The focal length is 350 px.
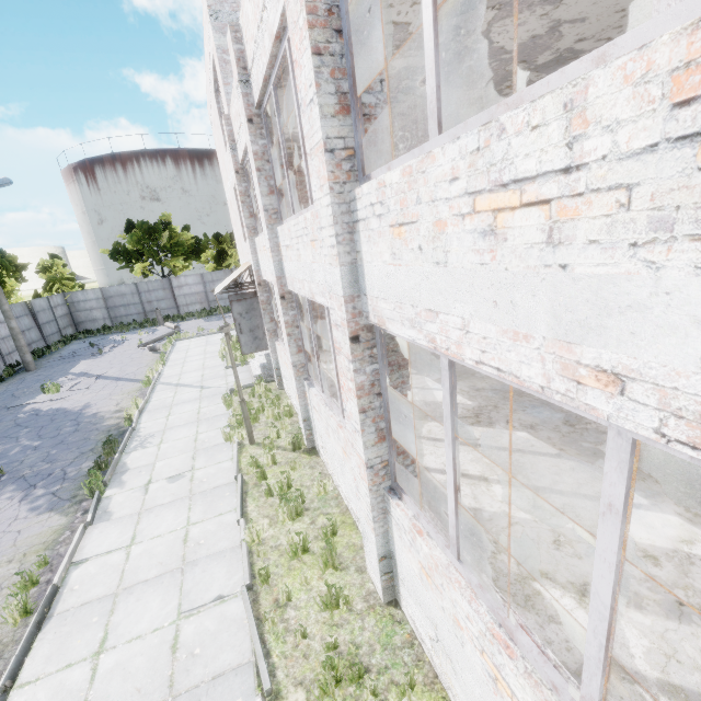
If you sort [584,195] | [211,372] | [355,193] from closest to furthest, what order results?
[584,195] → [355,193] → [211,372]

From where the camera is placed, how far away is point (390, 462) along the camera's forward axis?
4371mm

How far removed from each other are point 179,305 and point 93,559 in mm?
31798

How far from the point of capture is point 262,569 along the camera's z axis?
17.8 feet

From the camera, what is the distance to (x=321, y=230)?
388 centimetres

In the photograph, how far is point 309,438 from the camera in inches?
355

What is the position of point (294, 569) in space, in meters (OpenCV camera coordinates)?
(-0.92, 3.56, 5.71)

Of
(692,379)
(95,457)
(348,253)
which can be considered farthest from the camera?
(95,457)

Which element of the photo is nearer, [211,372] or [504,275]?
[504,275]

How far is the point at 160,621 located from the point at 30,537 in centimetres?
431

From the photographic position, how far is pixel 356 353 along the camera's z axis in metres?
3.89

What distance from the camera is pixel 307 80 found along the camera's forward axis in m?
3.28

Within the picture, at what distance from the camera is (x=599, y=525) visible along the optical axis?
1.74m

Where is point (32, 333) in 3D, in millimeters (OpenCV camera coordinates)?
(-22695, -1211, 25000)

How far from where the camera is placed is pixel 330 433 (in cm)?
689

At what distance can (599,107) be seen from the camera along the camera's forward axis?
1.23 m

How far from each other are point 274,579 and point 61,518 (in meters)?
5.48

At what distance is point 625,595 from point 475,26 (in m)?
7.91

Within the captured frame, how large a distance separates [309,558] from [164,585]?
2.37 meters

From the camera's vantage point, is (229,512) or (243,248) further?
(243,248)

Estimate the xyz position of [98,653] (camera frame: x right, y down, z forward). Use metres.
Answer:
(-3.47, 4.17, 4.82)

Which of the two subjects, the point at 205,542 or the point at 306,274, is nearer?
the point at 306,274

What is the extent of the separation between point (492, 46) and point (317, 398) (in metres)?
7.28
